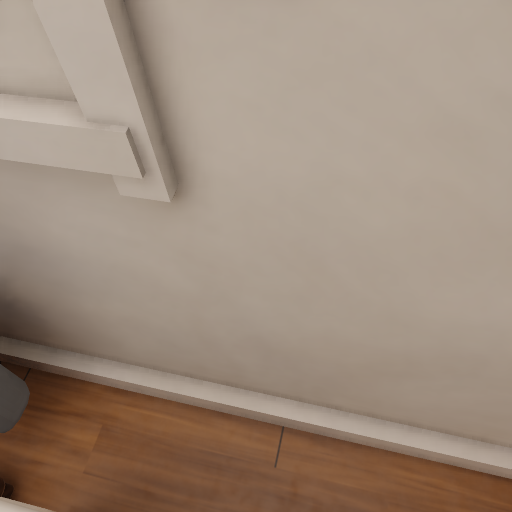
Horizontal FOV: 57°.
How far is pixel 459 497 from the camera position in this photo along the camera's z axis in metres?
1.181

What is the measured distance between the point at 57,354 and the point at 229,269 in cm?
85.8

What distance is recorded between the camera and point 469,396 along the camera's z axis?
956mm

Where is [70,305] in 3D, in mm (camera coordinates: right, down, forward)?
(-423, 113, 1071)

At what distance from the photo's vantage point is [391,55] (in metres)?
0.400

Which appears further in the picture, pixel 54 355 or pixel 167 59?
pixel 54 355

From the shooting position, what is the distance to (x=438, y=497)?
1184 millimetres

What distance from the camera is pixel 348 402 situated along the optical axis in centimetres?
116.4

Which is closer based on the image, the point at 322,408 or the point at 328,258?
the point at 328,258

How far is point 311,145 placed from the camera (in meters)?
0.505

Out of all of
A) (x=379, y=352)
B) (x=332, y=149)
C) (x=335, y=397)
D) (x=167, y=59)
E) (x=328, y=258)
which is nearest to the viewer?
(x=167, y=59)

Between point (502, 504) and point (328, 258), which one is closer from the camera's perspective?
point (328, 258)

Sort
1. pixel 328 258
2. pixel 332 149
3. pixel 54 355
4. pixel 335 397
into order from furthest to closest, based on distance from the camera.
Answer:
pixel 54 355 > pixel 335 397 > pixel 328 258 > pixel 332 149

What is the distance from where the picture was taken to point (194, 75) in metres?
0.466

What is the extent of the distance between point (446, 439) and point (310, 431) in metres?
0.346

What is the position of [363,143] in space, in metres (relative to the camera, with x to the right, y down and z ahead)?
(0.111, -0.116, 0.485)

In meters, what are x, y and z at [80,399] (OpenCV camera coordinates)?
(-0.519, 0.424, 1.388)

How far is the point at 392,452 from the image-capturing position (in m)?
1.250

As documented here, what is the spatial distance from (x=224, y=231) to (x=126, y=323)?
0.511 m

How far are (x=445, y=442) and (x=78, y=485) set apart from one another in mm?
963

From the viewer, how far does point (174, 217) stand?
67.9 cm

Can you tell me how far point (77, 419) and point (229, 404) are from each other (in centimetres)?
46.0

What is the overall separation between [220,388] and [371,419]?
407mm
